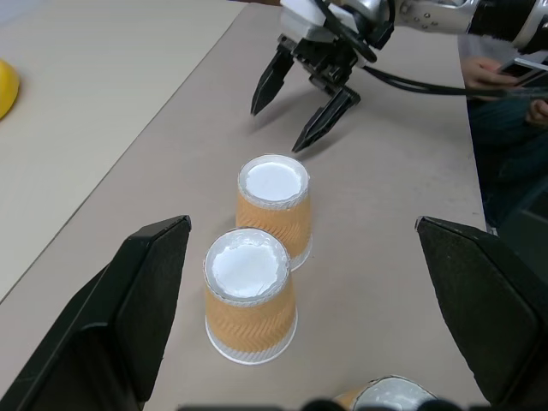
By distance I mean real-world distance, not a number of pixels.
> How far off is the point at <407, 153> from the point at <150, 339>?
15.3 inches
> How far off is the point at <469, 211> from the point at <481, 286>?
12.5 inches
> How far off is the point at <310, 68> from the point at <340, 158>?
4.2 inches
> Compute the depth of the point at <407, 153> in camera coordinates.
15.8 inches
